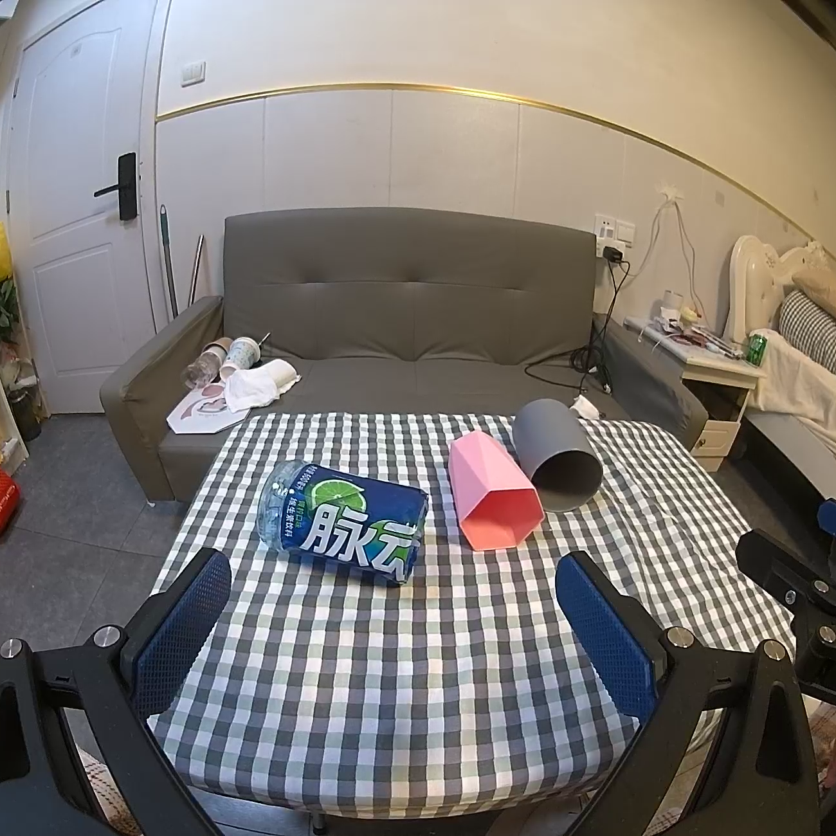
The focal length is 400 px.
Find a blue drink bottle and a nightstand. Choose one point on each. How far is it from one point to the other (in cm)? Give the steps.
Blue drink bottle: pixel (312, 509), depth ≈ 25.1 cm
Nightstand: pixel (719, 381), depth ≈ 96.9 cm
Offset in the image plane ≈ 116.4 cm
Depth offset = 96.9 - 25.1 = 71.8 cm
Total distance = √(offset in the image plane² + depth offset²) = √(116.4² + 71.8²) = 136.8 cm
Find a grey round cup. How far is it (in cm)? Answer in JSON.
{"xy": [544, 454], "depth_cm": 31.6}
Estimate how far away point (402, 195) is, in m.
1.046
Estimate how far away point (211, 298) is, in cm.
112.4
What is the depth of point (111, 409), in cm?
70.3
